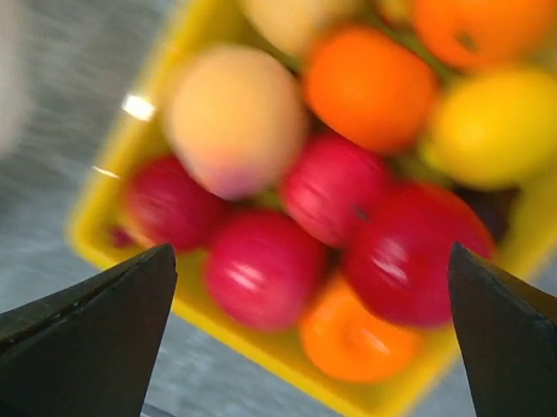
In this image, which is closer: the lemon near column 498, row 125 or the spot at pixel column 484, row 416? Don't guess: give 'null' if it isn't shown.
spot at pixel column 484, row 416
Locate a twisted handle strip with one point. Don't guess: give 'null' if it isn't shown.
null
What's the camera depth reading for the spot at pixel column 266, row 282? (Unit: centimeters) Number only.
27.8
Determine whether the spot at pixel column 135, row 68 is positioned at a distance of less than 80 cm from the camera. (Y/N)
Y
